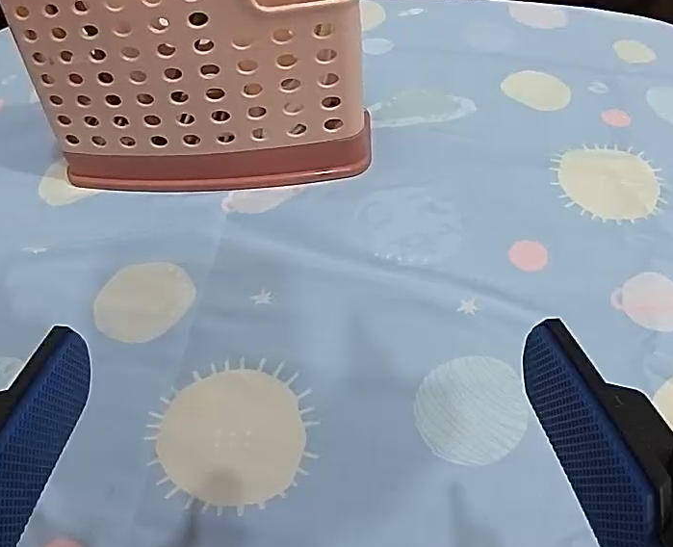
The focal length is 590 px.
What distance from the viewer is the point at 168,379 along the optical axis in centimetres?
25.4

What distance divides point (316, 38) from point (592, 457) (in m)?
0.23

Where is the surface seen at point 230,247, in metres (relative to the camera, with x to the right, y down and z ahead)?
(-0.053, -0.012, 0.298)

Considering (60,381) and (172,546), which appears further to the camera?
(172,546)

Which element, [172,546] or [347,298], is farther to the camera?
[347,298]

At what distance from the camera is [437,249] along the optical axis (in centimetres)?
28.8

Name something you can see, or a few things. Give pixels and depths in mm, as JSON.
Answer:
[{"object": "blue planet-print tablecloth", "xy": [402, 298], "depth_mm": 272}, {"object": "pink perforated utensil holder", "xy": [190, 65], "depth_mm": 267}]

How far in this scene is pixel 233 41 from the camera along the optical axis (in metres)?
0.26

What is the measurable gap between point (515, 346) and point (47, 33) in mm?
267

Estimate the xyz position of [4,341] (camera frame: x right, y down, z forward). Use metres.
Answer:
(-0.166, 0.040, 0.269)

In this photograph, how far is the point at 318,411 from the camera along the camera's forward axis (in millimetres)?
242

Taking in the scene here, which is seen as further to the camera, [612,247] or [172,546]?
[612,247]

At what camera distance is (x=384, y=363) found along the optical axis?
0.828 feet

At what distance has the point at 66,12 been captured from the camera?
0.24m

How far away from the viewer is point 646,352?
24.2cm

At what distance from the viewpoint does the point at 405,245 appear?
11.45 inches

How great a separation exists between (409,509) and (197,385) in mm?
103

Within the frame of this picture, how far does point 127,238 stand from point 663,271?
0.914 ft
